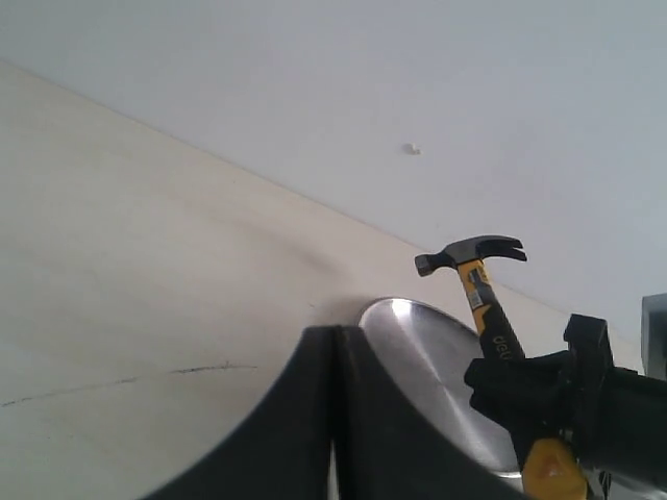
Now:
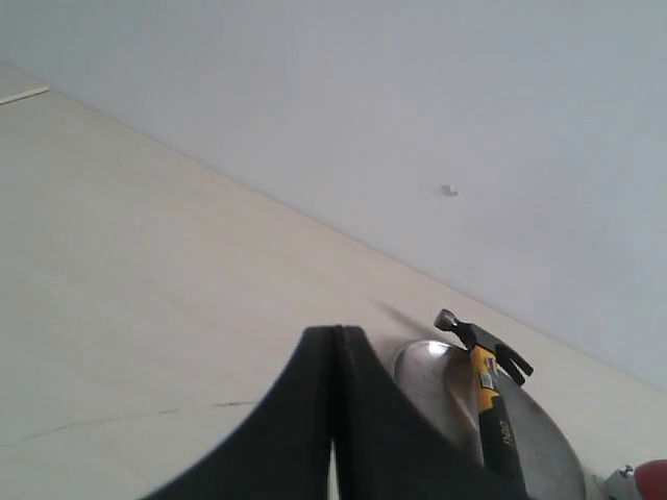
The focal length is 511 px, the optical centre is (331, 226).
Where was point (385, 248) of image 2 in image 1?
[348, 210]
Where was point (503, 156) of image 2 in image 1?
[462, 113]
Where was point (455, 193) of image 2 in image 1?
[418, 151]
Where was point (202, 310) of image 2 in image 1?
[159, 279]
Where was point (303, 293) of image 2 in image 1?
[265, 257]
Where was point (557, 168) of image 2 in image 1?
[515, 123]
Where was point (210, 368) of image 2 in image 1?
[168, 336]
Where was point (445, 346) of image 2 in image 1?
[409, 302]
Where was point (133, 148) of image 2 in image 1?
[79, 114]
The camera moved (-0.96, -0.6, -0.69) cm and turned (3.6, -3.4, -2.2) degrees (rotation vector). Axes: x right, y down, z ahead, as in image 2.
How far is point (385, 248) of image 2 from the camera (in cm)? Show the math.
In image 1: (348, 210)
Lens distortion: small
With the camera's turn undone = (348, 210) rotated by (-3.6, 3.4, 2.2) degrees = (378, 243)
Shift in x = 378 - 385 = -7 px, too small to triangulate
Estimated depth ≈ 69.2 cm
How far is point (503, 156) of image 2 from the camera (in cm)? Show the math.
In image 1: (462, 113)
Lens distortion: small
With the camera's turn undone = (462, 113) rotated by (-3.6, 3.4, 2.2) degrees = (497, 150)
Shift in x = 497 - 503 = -6 px, too small to triangulate
Estimated depth ≈ 61.5 cm
